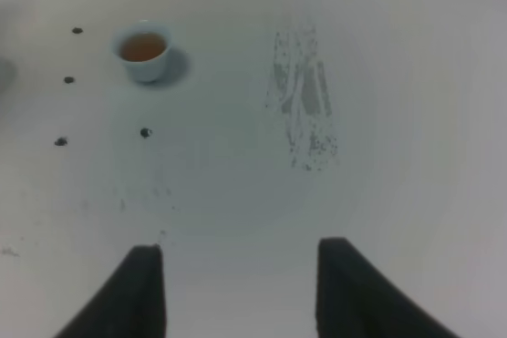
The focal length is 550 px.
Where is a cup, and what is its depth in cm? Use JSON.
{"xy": [145, 71], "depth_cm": 48.3}
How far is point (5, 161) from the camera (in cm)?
46.1
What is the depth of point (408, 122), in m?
0.45
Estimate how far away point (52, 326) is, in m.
0.36
